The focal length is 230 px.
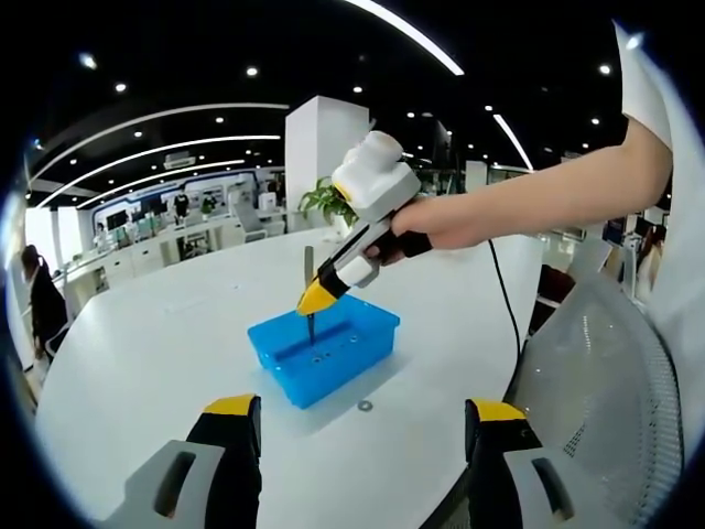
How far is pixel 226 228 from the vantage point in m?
2.195

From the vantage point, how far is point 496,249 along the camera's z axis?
0.883 m

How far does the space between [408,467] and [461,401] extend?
0.102 metres

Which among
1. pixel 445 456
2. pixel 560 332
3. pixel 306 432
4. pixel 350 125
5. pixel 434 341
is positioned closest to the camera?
pixel 445 456

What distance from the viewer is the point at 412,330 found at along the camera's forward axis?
0.365 metres

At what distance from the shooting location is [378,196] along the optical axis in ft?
0.651

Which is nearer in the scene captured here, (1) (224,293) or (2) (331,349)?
(2) (331,349)

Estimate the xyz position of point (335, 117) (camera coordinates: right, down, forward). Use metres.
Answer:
(-0.392, -2.178, 2.402)

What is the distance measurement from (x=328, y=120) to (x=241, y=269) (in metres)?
2.669

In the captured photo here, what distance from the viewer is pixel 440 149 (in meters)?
1.528

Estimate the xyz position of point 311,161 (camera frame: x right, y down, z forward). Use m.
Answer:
(-0.684, -1.566, 2.558)

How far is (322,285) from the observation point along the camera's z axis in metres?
0.231

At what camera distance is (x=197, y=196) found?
372.7cm

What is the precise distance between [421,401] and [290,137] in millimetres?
3579

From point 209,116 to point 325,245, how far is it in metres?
3.700

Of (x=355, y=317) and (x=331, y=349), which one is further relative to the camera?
(x=355, y=317)

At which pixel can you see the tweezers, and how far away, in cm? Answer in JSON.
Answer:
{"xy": [310, 261], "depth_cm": 24.4}

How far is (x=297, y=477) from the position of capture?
0.479ft
